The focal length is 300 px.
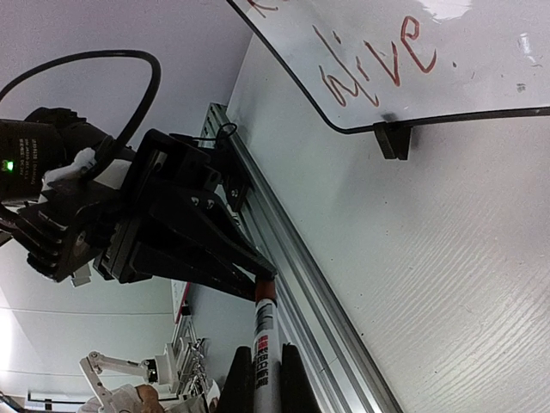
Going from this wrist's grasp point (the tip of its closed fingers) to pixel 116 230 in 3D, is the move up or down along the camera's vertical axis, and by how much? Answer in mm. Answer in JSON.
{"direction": "up", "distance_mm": 37}

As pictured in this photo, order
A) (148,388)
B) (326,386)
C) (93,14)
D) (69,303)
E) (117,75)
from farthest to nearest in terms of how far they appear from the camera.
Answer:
1. (69,303)
2. (148,388)
3. (117,75)
4. (93,14)
5. (326,386)

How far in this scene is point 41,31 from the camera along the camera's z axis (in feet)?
1.326

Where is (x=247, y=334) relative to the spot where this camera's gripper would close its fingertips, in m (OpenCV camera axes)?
(-0.038, 0.161, 0.369)

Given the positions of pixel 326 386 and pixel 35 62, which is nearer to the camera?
pixel 326 386

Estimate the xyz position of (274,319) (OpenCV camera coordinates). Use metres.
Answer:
(0.002, 0.048, 0.120)

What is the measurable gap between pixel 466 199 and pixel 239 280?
0.548 ft

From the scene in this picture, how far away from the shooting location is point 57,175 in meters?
0.104

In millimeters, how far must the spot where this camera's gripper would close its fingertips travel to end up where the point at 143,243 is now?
102

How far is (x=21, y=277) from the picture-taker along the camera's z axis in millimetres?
1144

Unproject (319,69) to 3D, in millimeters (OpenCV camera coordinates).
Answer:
(41, -111, 220)

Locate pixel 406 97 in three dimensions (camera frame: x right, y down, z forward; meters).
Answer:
(0.098, -0.078, 0.186)

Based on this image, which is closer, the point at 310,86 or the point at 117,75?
the point at 310,86

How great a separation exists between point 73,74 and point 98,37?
9.9 cm

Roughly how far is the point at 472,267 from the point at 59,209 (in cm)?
23.9

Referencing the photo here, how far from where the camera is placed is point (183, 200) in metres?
0.156

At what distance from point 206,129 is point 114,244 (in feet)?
1.903

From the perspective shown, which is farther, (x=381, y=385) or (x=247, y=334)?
(x=247, y=334)

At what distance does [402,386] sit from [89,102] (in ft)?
2.396

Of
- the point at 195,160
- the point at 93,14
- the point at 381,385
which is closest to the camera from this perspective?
the point at 195,160

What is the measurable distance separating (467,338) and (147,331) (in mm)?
1951

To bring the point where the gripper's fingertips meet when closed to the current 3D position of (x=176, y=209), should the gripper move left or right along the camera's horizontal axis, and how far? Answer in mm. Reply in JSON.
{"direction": "left", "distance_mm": 52}

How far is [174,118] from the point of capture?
64.3cm

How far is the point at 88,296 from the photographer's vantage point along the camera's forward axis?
4.550 feet

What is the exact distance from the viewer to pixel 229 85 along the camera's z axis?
0.635 meters

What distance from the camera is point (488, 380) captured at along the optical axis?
143 millimetres

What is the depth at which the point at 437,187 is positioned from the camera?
8.03 inches
